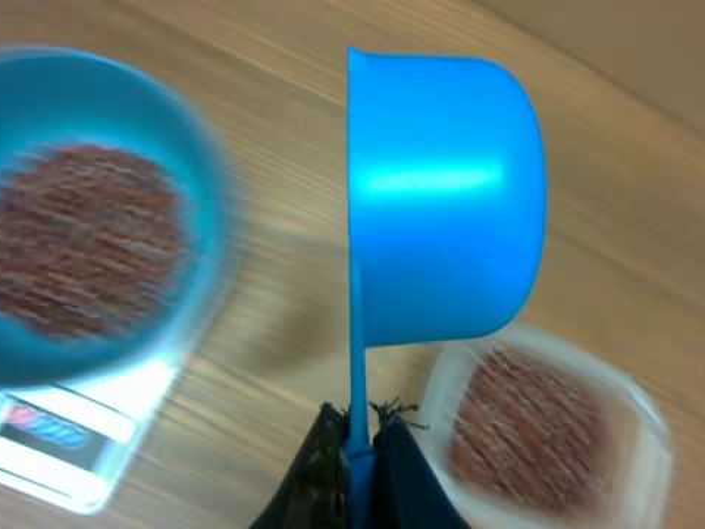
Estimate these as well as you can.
[request] Would you say the blurred bowl seen at (69,102) is less than 70 centimeters from the gripper's fingertips?
(A) Yes
(B) No
[reply] (A) Yes
[request] fingertips to the blue scoop seen at (444,191), forward component along the tool axis only?
(A) 0.5 centimeters
(B) 1.1 centimeters
(C) 2.3 centimeters
(D) 4.7 centimeters
[reply] (C) 2.3 centimeters
[request] Give me the side offset to the blue scoop seen at (444,191), measured from the fingertips.
[reply] Right: 1.4 centimeters.
[request] To line the tool tip up with the blue scoop seen at (444,191), do you move up or down in the image?
(A) down
(B) up
[reply] (B) up
